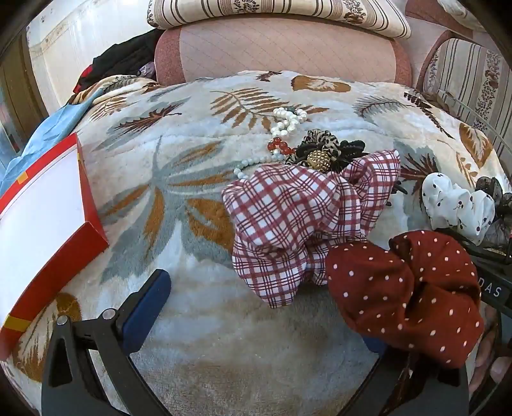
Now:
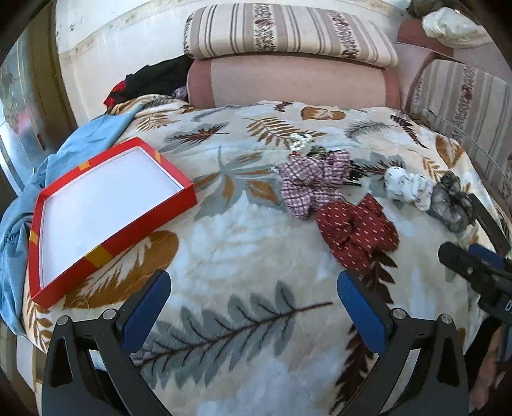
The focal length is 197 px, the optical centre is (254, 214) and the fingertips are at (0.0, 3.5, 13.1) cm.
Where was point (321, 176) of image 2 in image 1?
[333, 225]
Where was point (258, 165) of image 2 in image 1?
[212, 166]
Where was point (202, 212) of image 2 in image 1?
[112, 267]
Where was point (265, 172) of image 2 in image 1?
[221, 178]
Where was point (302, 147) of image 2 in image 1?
[291, 129]
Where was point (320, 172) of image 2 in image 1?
[333, 217]
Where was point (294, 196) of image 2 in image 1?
[264, 269]
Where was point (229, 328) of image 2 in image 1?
out of view
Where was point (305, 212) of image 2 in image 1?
[287, 302]
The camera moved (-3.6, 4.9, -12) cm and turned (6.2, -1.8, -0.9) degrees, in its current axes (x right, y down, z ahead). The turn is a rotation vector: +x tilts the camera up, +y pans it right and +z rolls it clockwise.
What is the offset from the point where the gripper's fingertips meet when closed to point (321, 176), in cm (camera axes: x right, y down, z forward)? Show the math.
Match in image 1: (333, 225)
Lens distortion: small
Corrected for the turn = (333, 225) rotated by (-6.2, 1.8, 0.9) degrees = (341, 248)
Shift in y = 248 - 176 = 72 px
Pixels from centre = 248 - 214 = 34 px
Depth = (focal length * move down - pixels from centre * move ahead) / shift = (197 * 4.9 - 34 * (-12)) / 72 = (965.3 - (-408)) / 72 = 1373.3 / 72 = 19.1 cm
Right of the camera ~ 6.7 cm
Down from the camera ~ -3.9 cm
From the fingertips = (right, down, depth) - fingertips = (6.7, -3.9, 19.1) - (0.0, 3.5, 13.1) = (6.7, -7.4, 6.0) cm
Is that point where the fingertips would close? no
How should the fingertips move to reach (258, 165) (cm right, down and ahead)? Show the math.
Match in image 1: (212, 166)
Lens distortion: small
Corrected for the turn = (212, 166) rotated by (-6.2, 1.8, 0.9) degrees = (220, 188)
Shift in x = 220 - 258 = -38 px
Pixels from centre = 220 - 254 = -34 px
Depth = (focal length * move right - pixels from centre * move ahead) / shift = (197 * (-3.6) - (-34) * (-12)) / (-38) = (-709.2 - 408) / (-38) = -1117.2 / (-38) = 29.4 cm
Right of the camera = (x - centre x) * depth / focal length = (258 - 254) * 29.4 / 197 = 0.6 cm
Down from the camera = (y - centre y) * depth / focal length = (165 - 214) * 29.4 / 197 = -7.3 cm
From the fingertips = (right, down, depth) - fingertips = (0.6, -7.3, 29.4) - (0.0, 3.5, 13.1) = (0.6, -10.8, 16.3) cm
Is that point where the fingertips would close? no
